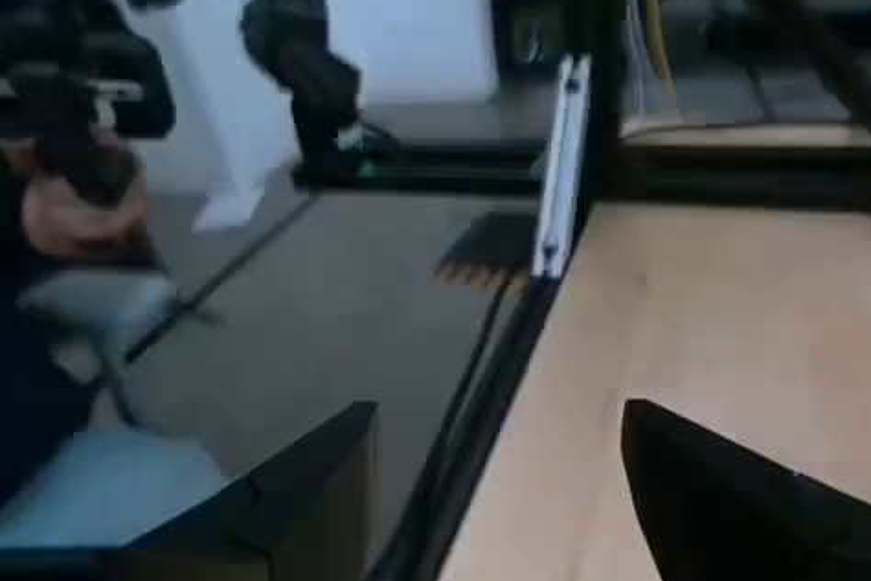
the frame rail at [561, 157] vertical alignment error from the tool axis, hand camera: 0.022m up.
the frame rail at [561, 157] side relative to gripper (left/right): Right.
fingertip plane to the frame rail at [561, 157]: 0.296m.
